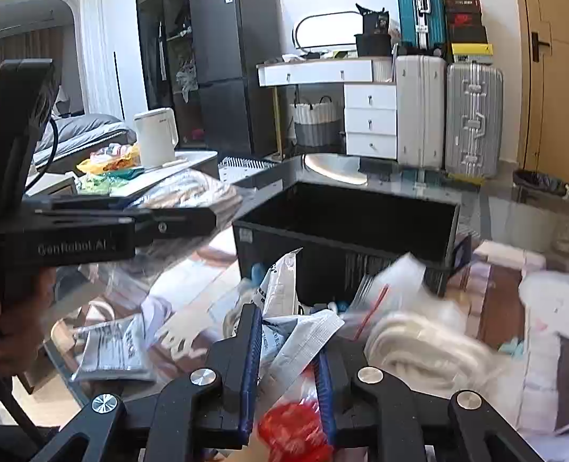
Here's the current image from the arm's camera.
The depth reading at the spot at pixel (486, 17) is one hundred fifty-four centimetres.
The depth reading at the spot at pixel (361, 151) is two hundred five centimetres.
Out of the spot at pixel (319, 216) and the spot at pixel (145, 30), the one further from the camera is the spot at pixel (145, 30).
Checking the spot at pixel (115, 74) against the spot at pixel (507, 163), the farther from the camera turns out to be the spot at pixel (115, 74).
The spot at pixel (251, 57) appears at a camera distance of two hundred eighteen centimetres.
